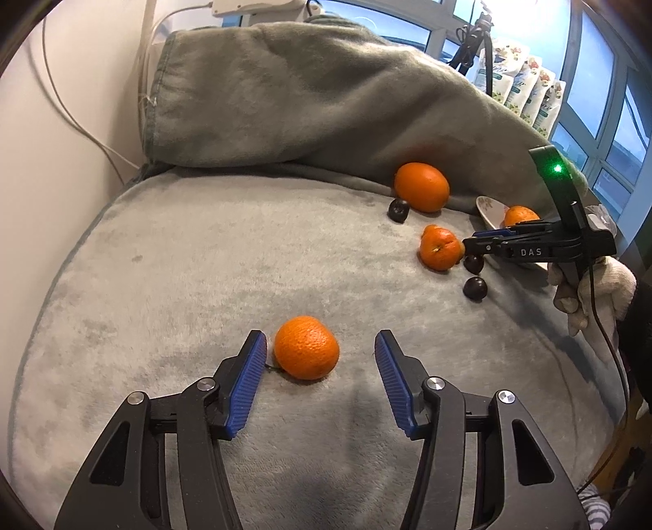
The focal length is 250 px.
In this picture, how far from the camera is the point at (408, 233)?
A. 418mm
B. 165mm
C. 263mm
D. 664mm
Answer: C
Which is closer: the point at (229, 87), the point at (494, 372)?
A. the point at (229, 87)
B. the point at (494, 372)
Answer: B
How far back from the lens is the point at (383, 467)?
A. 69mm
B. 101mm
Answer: B
